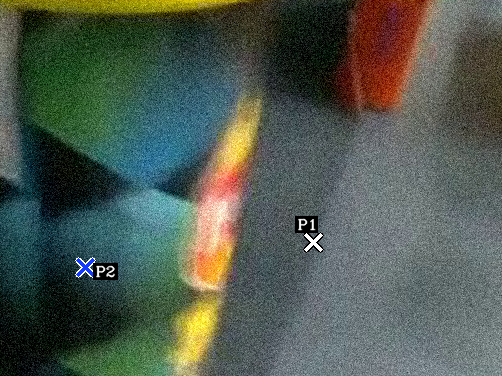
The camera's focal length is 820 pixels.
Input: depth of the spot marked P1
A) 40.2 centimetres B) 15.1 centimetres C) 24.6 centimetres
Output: A
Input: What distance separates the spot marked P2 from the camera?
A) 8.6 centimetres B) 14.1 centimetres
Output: B
